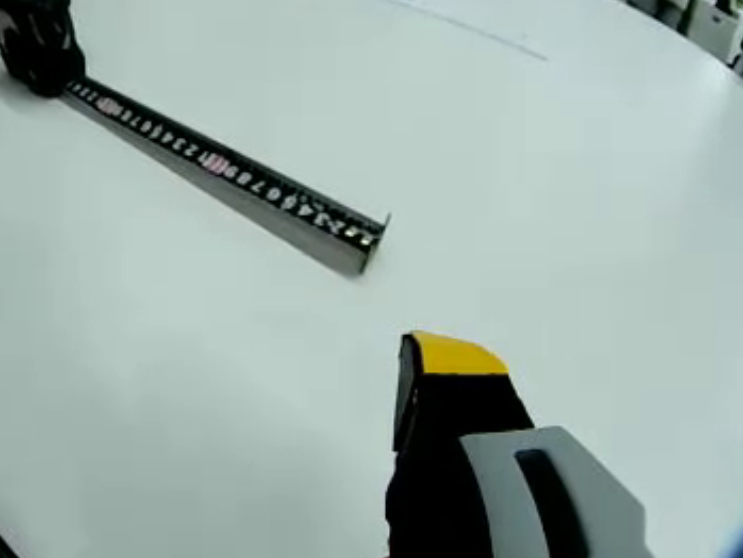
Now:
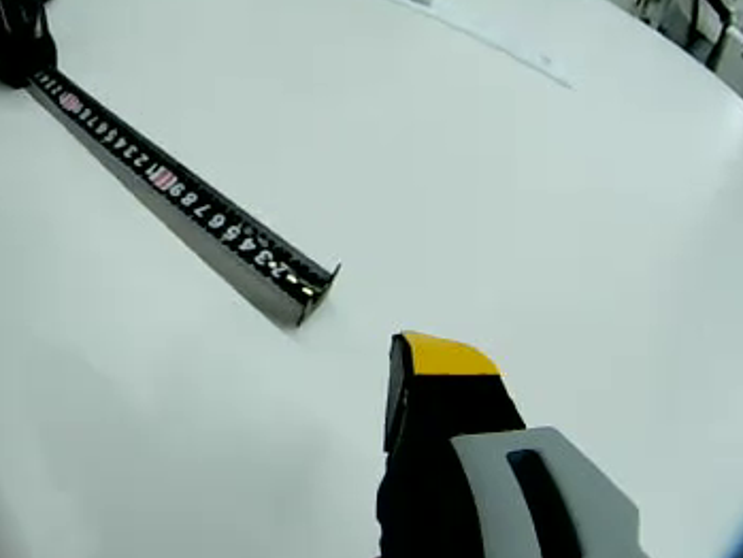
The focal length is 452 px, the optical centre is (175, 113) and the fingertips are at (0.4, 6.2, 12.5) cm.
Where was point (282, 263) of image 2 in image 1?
[338, 221]
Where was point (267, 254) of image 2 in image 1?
[324, 216]
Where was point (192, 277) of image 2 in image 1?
[251, 247]
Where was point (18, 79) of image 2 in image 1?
[51, 89]
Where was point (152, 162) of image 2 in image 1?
[202, 151]
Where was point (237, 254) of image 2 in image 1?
[298, 219]
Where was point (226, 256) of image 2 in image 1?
[287, 222]
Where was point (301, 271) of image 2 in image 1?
[357, 225]
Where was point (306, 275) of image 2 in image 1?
[363, 228]
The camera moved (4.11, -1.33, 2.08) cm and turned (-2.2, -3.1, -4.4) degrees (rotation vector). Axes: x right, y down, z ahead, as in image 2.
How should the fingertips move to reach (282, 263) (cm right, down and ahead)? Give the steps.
Same point in image 1: (338, 221)
Lens distortion: too large to triangulate
Depth by eye ≈ 18.4 cm
Right of the camera ≈ 4.6 cm
Down from the camera ≈ 6.5 cm
From the fingertips = (right, down, depth) - fingertips = (4.6, 6.5, 18.4) - (0.4, 6.2, 12.5) = (4.2, 0.3, 5.9) cm
Between the fingers? no
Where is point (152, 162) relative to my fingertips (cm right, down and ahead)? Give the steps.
Same point in image 1: (202, 151)
Lens distortion: small
Corrected for the turn = (202, 151) rotated by (2.2, 3.1, 4.4) degrees = (224, 137)
Shift in x = 224 - 152 = 72 px
Pixels from centre = 224 - 175 = 49 px
Depth = (focal length * move right - pixels from centre * move ahead) / shift = (452 * 4.11 - 49 * 2.08) / 72 = (1857.72 - 101.92) / 72 = 1755.8 / 72 = 24.4 cm
Right of the camera = (x - centre x) * depth / focal length = (152 - 175) * 24.4 / 452 = -1.2 cm
Down from the camera = (y - centre y) * depth / focal length = (162 - 113) * 24.4 / 452 = 2.6 cm
From the fingertips = (right, down, depth) - fingertips = (-1.2, 2.6, 24.4) - (0.4, 6.2, 12.5) = (-1.6, -3.6, 11.9) cm
Between the fingers? no
